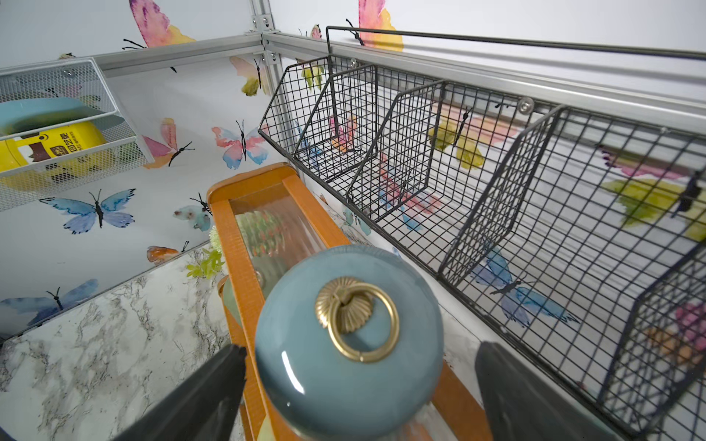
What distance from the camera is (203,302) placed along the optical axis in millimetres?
526

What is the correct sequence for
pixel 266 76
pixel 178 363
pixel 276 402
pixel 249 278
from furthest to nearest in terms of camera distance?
1. pixel 266 76
2. pixel 178 363
3. pixel 249 278
4. pixel 276 402

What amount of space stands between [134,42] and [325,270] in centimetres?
64.0

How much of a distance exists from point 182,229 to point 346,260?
0.73 m

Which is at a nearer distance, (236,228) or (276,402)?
(276,402)

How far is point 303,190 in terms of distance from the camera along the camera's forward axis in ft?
0.96

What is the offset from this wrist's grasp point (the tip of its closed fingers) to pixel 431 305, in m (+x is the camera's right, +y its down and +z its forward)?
(0.026, -0.018, 0.007)

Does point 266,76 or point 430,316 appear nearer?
point 430,316

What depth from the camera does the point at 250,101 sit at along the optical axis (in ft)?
2.06

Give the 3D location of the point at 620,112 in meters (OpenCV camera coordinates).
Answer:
(0.190, -0.071, 0.175)

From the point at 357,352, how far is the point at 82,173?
52.5 centimetres

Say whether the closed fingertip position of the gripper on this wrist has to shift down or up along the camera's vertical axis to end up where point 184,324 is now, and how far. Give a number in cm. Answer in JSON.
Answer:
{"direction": "down", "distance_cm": 14.6}

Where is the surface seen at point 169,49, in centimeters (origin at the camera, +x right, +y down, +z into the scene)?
(-36.7, -31.3, 48.8)

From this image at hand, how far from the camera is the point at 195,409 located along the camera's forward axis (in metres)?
0.07

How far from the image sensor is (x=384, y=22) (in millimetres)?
339

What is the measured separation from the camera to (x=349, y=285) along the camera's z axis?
0.305 feet

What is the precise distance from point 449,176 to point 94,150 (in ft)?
1.72

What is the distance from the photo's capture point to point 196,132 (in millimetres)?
591

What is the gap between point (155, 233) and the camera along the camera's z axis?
634 millimetres

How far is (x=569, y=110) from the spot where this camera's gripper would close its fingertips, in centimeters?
23.5

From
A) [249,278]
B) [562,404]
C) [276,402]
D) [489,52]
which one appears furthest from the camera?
[489,52]

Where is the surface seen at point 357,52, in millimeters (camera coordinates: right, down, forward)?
(5, -217, 344)

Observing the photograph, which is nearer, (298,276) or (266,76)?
(298,276)

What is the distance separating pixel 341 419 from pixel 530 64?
0.29 meters

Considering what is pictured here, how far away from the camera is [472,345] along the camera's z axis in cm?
44.3

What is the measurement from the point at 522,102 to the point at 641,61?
2.86 inches

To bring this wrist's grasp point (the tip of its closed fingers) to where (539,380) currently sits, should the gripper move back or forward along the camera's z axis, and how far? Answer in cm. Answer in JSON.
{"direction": "back", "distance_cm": 2.3}
